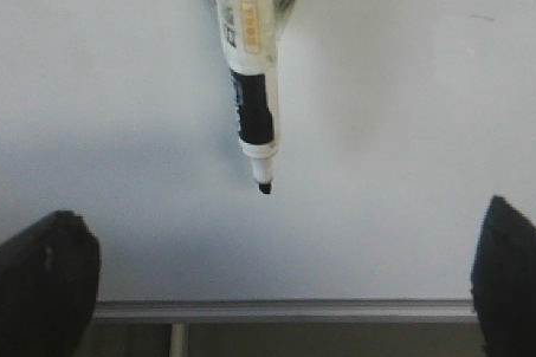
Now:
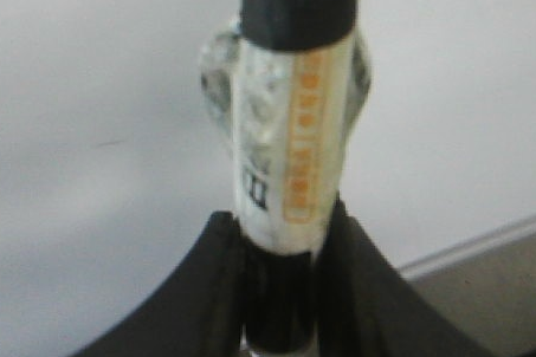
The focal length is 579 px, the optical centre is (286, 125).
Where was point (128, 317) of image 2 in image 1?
on the gripper
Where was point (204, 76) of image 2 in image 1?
moved
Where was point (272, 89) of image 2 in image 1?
moved
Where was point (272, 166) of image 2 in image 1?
moved
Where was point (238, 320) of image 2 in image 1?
on the gripper
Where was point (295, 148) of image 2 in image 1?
moved
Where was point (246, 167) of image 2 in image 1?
moved
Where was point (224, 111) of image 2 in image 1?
moved
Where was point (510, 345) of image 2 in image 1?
out of view
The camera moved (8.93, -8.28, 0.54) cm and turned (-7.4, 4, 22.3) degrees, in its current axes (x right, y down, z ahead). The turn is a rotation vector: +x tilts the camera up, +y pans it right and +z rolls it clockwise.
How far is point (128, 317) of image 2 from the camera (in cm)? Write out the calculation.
Same point in image 1: it moves with the camera, so can't triangulate
Estimated depth ~ 7.8 cm
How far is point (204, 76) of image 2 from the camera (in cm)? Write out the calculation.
Same point in image 1: it moved, so can't triangulate
Estimated depth ~ 9.9 cm
